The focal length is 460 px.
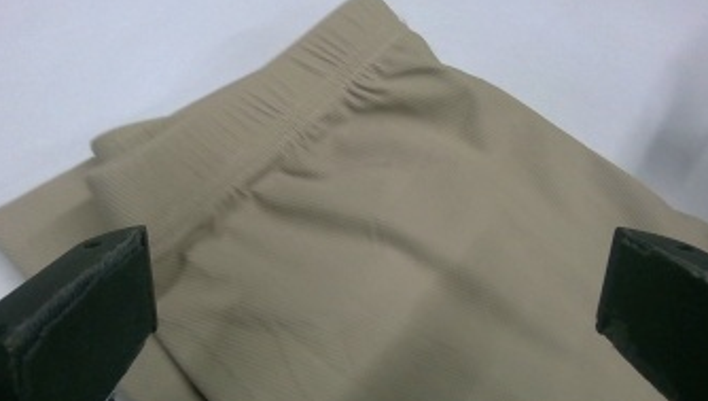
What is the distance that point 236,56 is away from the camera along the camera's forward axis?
20.8 cm

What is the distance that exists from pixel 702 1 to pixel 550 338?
33.6cm

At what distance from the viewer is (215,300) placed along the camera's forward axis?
0.377ft

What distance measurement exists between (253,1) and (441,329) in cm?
18.9

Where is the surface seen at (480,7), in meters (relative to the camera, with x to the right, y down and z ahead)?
(0.074, -0.114, 0.277)

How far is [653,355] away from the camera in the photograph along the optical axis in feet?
0.251

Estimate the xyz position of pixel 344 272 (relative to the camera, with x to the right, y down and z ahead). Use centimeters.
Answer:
(-0.3, 2.2, 14.1)

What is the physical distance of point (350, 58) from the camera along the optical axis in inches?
6.62

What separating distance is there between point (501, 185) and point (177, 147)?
0.371 feet

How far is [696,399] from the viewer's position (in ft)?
0.229

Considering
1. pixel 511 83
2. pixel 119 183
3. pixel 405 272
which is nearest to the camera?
pixel 119 183

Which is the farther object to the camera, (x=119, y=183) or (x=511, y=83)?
(x=511, y=83)

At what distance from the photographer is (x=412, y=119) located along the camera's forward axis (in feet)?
0.570

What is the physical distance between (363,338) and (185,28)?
0.165 m

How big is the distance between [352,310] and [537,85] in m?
0.168

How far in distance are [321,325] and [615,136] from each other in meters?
0.181

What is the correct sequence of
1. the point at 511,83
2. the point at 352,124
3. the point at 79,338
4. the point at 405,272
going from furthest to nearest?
1. the point at 511,83
2. the point at 352,124
3. the point at 405,272
4. the point at 79,338

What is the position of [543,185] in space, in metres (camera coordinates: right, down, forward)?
(0.071, -0.005, 0.175)

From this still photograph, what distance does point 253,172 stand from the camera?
14.9cm

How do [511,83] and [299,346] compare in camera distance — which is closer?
[299,346]

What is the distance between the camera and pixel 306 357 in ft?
0.406

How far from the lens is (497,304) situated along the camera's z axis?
5.68 inches

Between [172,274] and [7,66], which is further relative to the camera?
[7,66]
